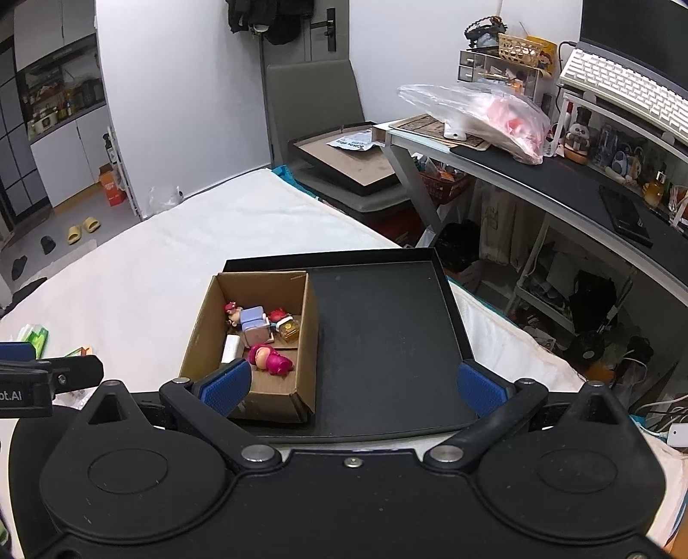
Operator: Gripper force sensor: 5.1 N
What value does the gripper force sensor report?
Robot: 5.1 N
Operator: Find the distance between point (351, 215) and the camera. Answer in meters.
Robot: 0.828 m.
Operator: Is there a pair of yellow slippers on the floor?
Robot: Yes, there is.
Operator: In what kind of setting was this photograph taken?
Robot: The photograph was taken indoors, in a lived-in room of a home.
Operator: is the tray at (387, 336) nearer to camera compared to the box at (308, 340)
Robot: No.
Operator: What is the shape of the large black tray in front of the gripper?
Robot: Rectangular
